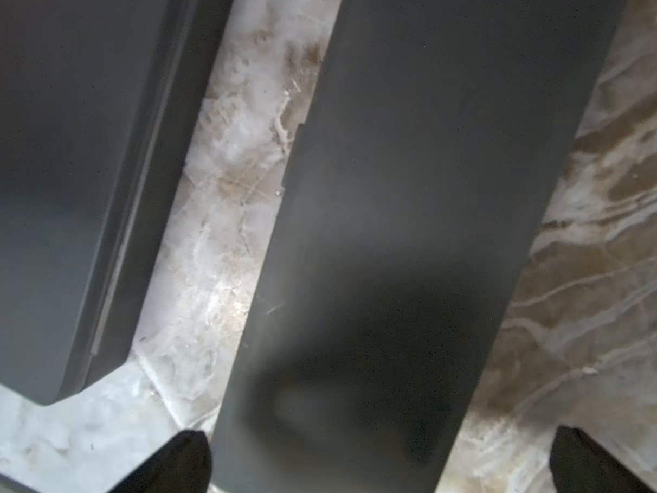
Relative to the camera, the black case at (92, 5) sits at a depth of one hundred four millimetres.
The horizontal offset in the image from the tool tip to the black case at (92, 5) is eighty-four millimetres left.
